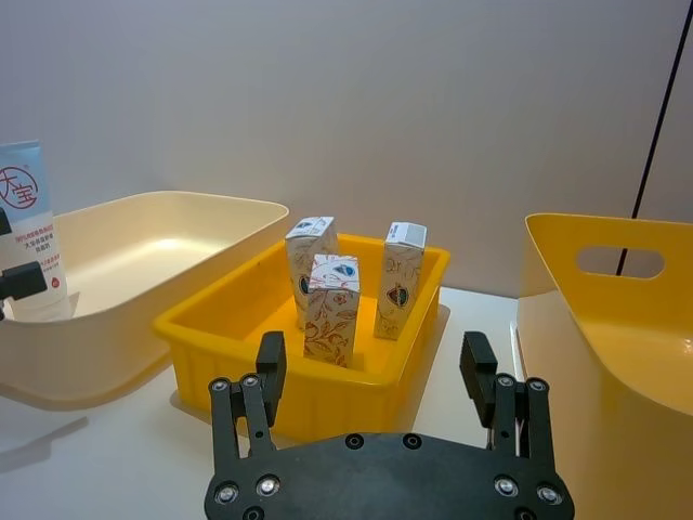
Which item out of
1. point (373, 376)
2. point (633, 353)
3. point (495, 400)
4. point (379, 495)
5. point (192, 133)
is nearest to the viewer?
point (379, 495)

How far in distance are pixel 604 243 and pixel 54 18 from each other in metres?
0.771

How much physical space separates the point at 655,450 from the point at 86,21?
2.487 ft

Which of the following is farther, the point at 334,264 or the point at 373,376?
the point at 334,264

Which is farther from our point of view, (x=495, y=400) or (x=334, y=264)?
(x=334, y=264)

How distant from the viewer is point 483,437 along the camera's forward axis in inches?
12.11

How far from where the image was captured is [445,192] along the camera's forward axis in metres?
0.492

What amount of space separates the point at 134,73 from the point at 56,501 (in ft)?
1.776

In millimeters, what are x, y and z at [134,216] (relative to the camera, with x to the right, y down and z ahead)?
(-305, -63, 604)

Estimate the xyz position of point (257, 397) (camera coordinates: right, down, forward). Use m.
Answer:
(-0.030, 0.046, 0.141)

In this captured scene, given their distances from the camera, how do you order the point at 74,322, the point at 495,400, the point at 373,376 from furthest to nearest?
the point at 74,322
the point at 373,376
the point at 495,400

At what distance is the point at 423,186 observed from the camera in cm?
50.0

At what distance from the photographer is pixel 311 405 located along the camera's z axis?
270mm

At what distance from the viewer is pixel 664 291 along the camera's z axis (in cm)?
41.1

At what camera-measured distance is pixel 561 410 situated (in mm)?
248

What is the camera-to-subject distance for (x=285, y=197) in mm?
573

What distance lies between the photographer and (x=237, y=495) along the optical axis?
10.6 cm

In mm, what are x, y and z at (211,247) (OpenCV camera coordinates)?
(-200, -18, 621)

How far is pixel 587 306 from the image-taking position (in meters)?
0.438

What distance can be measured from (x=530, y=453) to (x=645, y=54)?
0.417 metres

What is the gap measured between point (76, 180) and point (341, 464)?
77.5cm

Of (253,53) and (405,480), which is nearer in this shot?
(405,480)

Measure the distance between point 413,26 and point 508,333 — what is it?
0.333 metres
